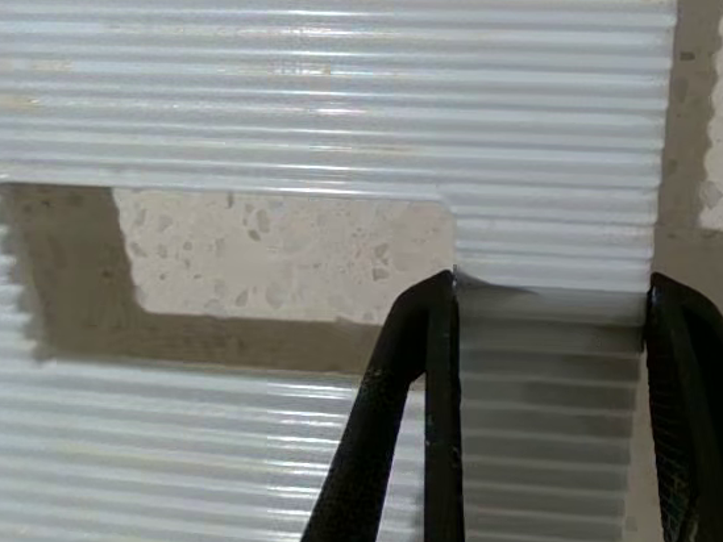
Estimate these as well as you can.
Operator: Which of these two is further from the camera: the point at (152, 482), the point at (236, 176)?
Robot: The point at (152, 482)
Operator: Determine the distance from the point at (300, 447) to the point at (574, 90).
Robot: ~8.7 cm
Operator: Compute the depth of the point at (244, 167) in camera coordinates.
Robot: ~14.6 cm
